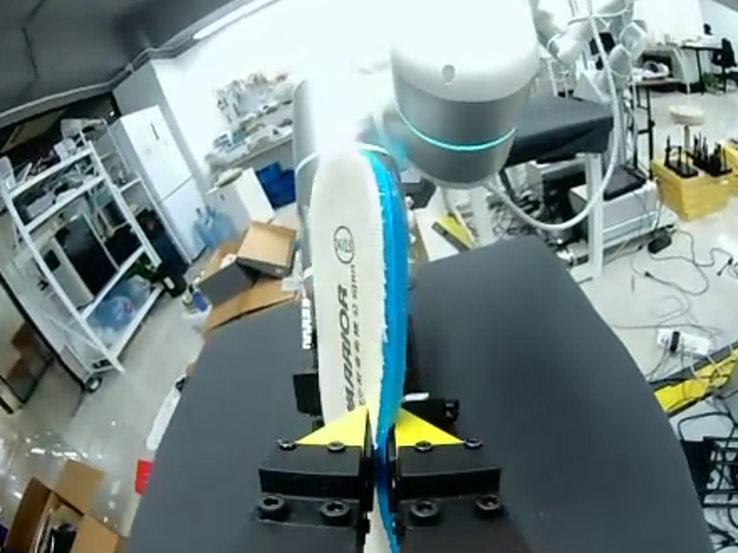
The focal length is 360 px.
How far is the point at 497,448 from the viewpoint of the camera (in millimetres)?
304

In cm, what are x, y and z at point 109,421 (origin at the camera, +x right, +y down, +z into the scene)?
(-180.1, 98.8, 181.5)

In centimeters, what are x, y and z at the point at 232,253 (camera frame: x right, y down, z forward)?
(-58.7, -9.8, 144.5)

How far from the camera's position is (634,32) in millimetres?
864

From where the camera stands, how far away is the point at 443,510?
0.214 feet

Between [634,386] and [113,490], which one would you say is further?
[113,490]

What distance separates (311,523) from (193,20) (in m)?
4.952

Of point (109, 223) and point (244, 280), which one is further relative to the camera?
point (109, 223)

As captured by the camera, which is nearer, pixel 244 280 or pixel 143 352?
pixel 244 280

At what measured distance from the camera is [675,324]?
1018 mm

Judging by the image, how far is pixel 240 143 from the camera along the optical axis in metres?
4.100

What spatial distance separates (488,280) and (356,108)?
33.6 cm

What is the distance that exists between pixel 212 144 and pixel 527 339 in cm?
475.2

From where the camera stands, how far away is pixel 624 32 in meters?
0.889

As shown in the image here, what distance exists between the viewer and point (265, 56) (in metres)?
3.781

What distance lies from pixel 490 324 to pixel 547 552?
0.974 feet

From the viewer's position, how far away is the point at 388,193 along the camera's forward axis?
0.090 m

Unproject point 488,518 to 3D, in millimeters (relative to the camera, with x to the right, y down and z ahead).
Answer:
(25, 52, 60)

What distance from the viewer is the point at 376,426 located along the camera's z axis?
99mm

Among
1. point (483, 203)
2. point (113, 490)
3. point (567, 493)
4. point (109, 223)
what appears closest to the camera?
point (567, 493)

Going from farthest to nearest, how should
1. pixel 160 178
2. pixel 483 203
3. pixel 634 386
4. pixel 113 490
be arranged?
pixel 160 178 > pixel 113 490 > pixel 483 203 > pixel 634 386

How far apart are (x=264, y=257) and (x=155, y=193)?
2.755 m

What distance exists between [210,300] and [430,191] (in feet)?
3.281
